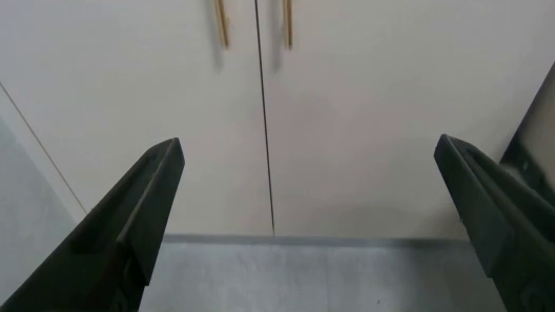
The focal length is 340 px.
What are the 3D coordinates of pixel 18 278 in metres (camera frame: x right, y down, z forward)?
(-0.465, 0.221, 0.615)

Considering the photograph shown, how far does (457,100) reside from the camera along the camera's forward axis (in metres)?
0.51

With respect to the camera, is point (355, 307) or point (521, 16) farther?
point (355, 307)

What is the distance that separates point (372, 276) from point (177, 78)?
2.094 feet

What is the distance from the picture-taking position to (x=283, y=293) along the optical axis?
803mm

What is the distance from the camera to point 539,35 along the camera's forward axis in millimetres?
441

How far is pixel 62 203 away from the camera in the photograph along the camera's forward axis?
2.343ft

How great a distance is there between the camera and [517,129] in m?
0.58

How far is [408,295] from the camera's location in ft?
2.57

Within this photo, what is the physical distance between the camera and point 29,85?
52.0 cm

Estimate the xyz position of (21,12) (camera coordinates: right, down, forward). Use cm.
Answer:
(-32.8, -18.5, 44.7)

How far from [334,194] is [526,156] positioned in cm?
33.3

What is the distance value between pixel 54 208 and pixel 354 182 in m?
0.60

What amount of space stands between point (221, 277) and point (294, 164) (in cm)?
39.5

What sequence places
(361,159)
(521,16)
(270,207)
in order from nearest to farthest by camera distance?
1. (521,16)
2. (361,159)
3. (270,207)

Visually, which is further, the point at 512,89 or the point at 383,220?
the point at 383,220

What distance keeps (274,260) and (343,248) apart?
0.580 feet

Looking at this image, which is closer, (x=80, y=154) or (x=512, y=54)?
(x=512, y=54)

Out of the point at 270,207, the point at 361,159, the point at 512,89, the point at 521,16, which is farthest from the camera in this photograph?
the point at 270,207

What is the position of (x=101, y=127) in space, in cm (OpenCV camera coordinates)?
(-29.1, -4.7, 57.3)

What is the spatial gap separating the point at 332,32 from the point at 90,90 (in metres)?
0.37

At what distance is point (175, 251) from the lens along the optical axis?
88.9 cm

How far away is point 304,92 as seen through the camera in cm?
51.6
